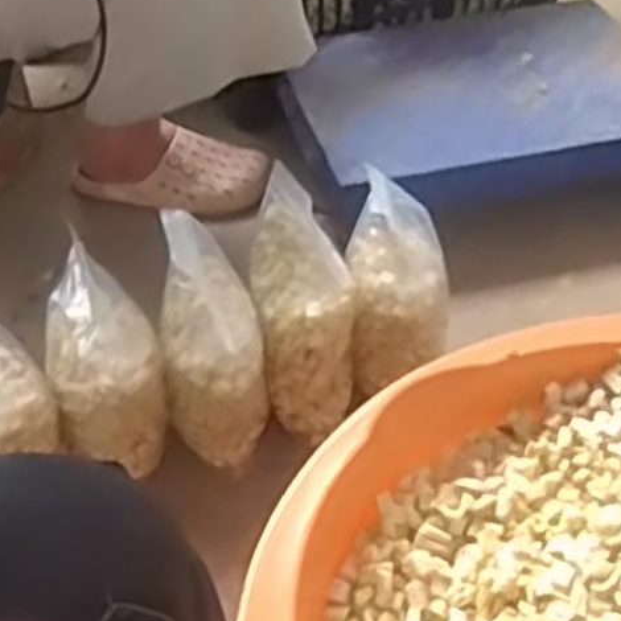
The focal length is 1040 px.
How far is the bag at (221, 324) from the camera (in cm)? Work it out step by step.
Opposite edges: (195, 218), (228, 469)
Physical span ≈ 21.6 cm
Span in pixels = √((228 - 195)² + (469 - 218)²) = 253 px
Depth = focal length · physical span / span in pixels = 1040 · 21.6 / 253 = 88.8 cm
